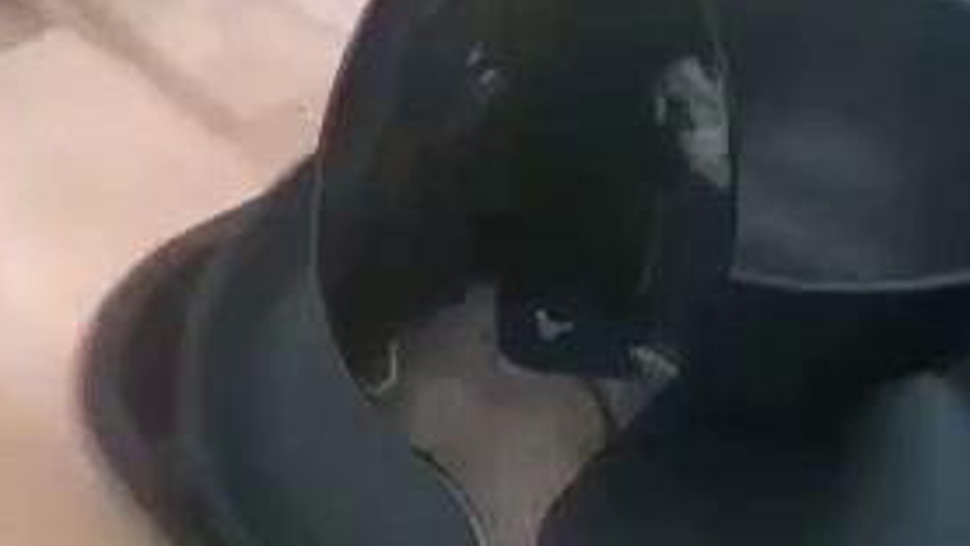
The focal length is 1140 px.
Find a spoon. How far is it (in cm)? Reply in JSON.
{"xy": [523, 113], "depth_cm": 10.8}
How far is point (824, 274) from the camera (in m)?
0.308
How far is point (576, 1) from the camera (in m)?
0.108
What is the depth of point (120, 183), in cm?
39.2
